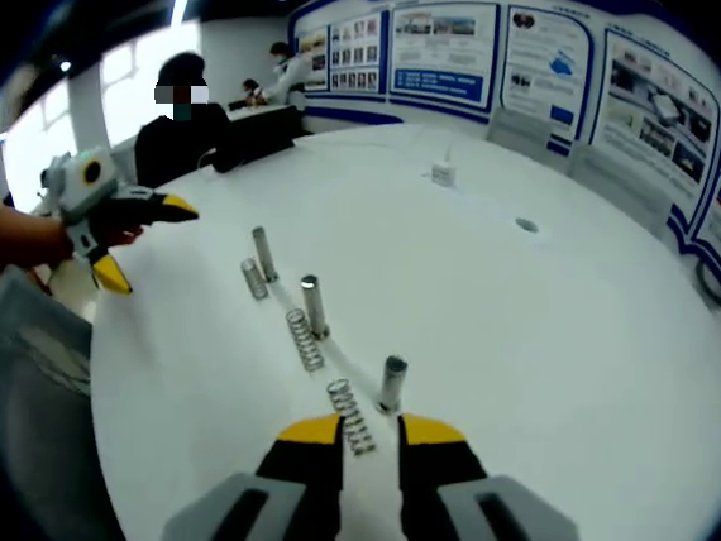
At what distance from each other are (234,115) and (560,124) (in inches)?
98.87

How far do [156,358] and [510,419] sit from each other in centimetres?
29.7

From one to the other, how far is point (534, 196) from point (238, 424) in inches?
23.65

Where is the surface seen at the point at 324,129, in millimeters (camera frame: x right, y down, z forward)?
(-548, -2100, 3543)

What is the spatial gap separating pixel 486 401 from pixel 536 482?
0.251ft

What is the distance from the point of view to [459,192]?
426 millimetres

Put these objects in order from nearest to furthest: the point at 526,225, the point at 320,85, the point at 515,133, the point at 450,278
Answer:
the point at 450,278
the point at 526,225
the point at 515,133
the point at 320,85

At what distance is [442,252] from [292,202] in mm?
231

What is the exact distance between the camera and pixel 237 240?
1.027ft

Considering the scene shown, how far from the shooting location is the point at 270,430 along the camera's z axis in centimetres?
14.6

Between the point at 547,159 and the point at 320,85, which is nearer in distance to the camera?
the point at 547,159

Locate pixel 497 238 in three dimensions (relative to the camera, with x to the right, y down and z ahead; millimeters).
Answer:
(181, -46, 319)

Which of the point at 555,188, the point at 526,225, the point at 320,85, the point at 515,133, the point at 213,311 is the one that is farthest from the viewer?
the point at 320,85

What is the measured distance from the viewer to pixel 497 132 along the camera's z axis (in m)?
1.518

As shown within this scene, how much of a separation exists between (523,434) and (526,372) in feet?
0.179

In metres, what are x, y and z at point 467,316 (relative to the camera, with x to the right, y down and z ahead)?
(0.094, 0.040, 0.220)

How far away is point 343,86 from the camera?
2.844m

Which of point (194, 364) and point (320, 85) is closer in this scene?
point (194, 364)

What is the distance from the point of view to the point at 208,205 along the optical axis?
405mm

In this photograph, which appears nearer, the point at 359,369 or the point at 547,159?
the point at 359,369

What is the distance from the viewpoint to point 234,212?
374 millimetres

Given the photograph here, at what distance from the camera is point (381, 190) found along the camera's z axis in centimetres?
41.6

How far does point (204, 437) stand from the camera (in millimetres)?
135
